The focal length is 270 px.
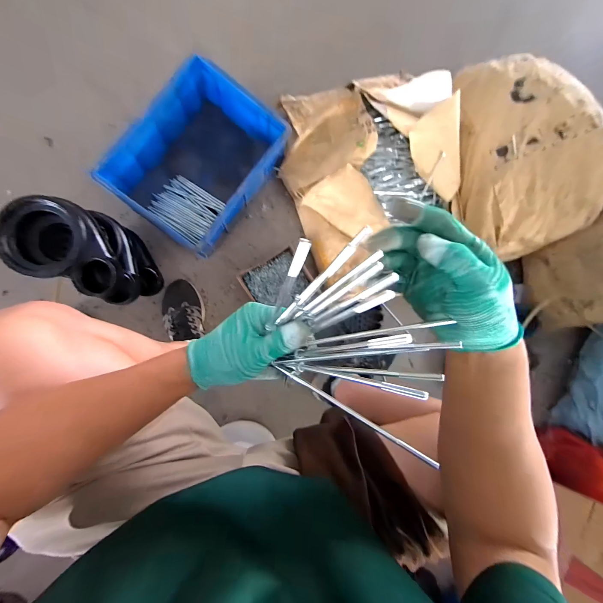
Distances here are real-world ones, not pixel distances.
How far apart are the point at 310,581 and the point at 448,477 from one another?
188 mm

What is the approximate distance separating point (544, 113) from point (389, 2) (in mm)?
731

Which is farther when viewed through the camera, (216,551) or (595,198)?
(595,198)

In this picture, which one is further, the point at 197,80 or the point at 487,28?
the point at 487,28

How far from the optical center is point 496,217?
74.9 centimetres

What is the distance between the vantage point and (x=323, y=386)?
2.479 ft

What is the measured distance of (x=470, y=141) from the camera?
0.75 meters

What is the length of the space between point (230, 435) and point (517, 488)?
72.3cm

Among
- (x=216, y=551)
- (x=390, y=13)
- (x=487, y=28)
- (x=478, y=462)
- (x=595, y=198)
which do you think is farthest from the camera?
(x=390, y=13)

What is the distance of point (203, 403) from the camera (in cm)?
76.6

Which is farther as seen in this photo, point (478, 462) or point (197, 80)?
point (197, 80)

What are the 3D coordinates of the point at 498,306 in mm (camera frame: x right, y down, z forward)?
(166, 4, 226)

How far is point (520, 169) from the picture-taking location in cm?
70.0

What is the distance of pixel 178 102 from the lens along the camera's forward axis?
0.68 metres

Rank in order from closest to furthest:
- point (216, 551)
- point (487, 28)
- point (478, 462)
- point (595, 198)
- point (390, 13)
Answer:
point (216, 551)
point (478, 462)
point (595, 198)
point (487, 28)
point (390, 13)

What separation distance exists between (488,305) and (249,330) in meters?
0.21

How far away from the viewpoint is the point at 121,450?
0.34 meters

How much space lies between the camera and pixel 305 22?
1030 millimetres

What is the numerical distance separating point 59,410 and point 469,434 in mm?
421

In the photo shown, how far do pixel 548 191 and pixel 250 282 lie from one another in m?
0.81

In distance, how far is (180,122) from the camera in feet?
2.34

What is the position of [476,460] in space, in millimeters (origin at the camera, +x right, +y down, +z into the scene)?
(188, 170, 287)

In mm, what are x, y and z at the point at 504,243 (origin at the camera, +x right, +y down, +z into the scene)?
(589, -167, 778)
